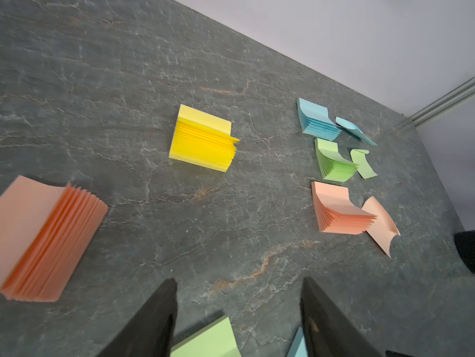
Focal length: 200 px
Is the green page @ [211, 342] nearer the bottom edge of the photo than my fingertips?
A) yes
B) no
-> A
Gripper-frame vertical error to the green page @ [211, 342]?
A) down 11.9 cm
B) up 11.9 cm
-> A
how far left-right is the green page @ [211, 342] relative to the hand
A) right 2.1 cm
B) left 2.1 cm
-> B
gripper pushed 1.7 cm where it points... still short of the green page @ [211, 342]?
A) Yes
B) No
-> A
